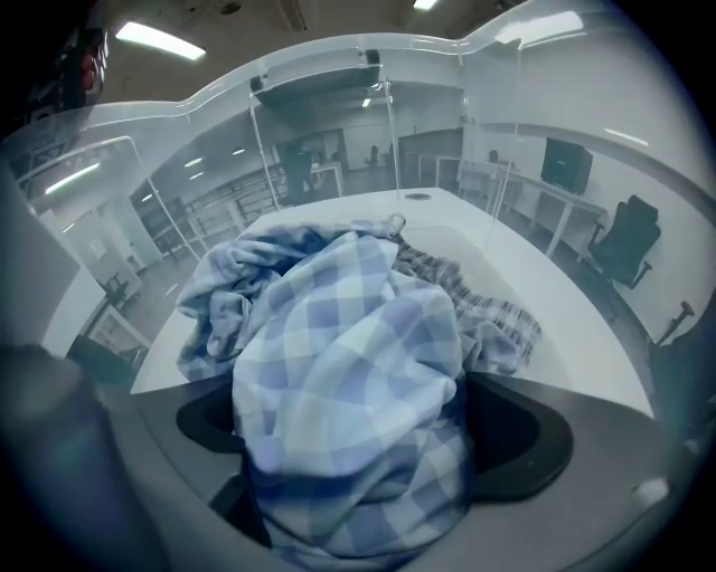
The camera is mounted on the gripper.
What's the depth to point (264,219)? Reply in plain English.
About 0.470 metres.

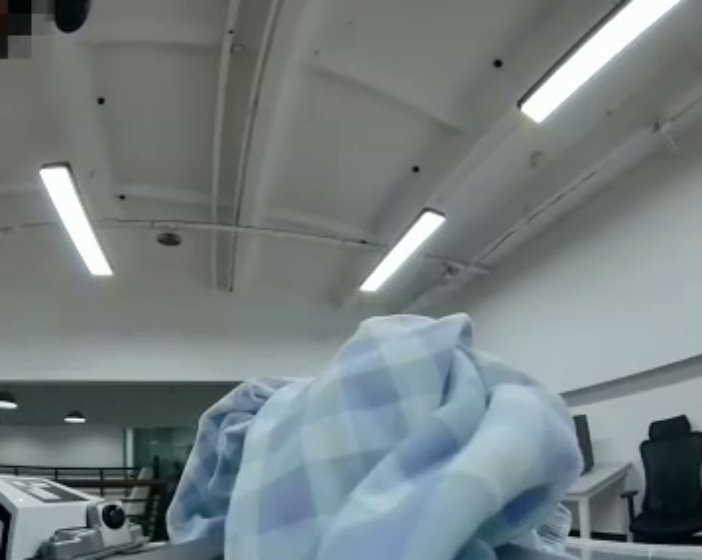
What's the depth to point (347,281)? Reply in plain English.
About 4.068 metres.

